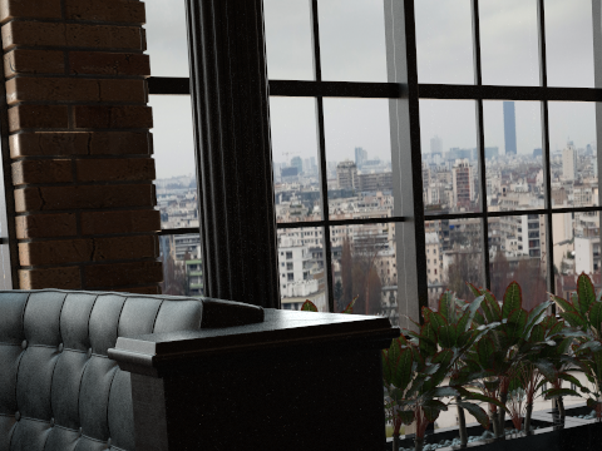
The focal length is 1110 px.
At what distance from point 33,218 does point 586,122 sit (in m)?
2.79

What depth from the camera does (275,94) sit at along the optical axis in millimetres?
4408

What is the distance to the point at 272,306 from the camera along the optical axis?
9.40 feet

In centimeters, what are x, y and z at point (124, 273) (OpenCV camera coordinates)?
(-61, 17, 385)

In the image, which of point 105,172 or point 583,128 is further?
point 583,128

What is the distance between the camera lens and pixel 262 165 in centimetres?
286

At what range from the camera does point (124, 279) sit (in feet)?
12.6

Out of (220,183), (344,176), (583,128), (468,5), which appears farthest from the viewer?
(583,128)

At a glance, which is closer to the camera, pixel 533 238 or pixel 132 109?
pixel 132 109

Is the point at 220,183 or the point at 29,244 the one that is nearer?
the point at 220,183

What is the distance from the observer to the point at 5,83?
3794mm

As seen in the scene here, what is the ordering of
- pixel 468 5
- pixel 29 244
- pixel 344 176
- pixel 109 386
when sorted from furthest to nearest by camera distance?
pixel 468 5, pixel 344 176, pixel 29 244, pixel 109 386

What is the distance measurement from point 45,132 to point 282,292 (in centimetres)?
117

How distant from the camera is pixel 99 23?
386cm

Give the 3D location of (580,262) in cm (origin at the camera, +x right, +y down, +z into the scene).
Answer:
(132, 18, 526)

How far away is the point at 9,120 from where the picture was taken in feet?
12.4

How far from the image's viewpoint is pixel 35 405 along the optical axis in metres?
2.60

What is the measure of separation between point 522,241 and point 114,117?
82.4 inches

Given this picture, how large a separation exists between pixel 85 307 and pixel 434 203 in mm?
2597

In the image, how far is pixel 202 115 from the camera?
286 cm

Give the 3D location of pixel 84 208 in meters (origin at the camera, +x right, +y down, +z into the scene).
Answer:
(-0.73, -0.05, 3.79)

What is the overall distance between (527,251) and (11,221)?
240 centimetres

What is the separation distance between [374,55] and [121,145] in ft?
4.28
